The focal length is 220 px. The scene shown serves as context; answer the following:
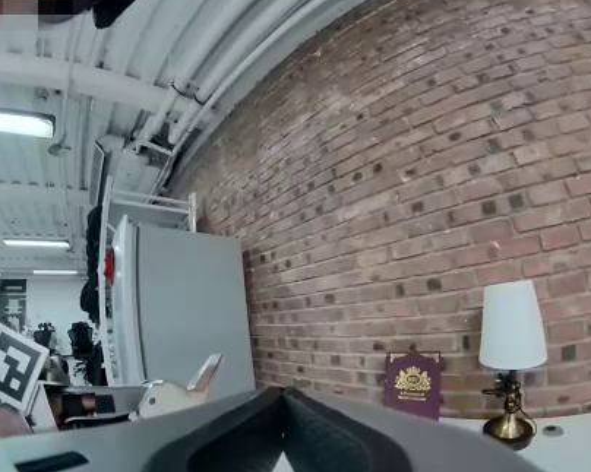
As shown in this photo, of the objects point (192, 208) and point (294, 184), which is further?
point (192, 208)

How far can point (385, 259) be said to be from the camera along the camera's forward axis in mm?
683

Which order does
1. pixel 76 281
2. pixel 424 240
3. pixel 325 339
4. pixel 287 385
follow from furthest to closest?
pixel 76 281 → pixel 287 385 → pixel 325 339 → pixel 424 240

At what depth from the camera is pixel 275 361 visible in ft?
2.988

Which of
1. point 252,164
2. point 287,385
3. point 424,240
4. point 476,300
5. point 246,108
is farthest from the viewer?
point 246,108

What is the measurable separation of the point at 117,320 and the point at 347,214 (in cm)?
96.1

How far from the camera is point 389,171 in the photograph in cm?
71.7

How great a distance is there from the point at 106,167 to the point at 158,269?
1912mm

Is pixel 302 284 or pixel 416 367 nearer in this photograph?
pixel 416 367

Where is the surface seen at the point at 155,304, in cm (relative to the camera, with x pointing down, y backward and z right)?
(23.4, -68.7, -50.9)

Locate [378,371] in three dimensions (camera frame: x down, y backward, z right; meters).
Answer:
(0.436, -0.617, 0.281)

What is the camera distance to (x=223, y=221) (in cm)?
135.9

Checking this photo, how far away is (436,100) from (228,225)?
1.158 metres

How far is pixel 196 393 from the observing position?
0.200 metres

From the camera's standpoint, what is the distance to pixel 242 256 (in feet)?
3.494

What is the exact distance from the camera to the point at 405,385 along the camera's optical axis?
1.596 ft

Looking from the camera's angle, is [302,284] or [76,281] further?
[76,281]

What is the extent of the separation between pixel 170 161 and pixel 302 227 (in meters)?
1.591

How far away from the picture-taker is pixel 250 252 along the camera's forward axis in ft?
3.710

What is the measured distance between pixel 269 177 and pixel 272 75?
2.315 ft

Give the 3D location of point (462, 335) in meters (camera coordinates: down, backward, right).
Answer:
(0.253, -0.490, 0.470)

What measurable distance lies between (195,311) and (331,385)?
61.3 cm

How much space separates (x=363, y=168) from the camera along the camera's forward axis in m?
0.781
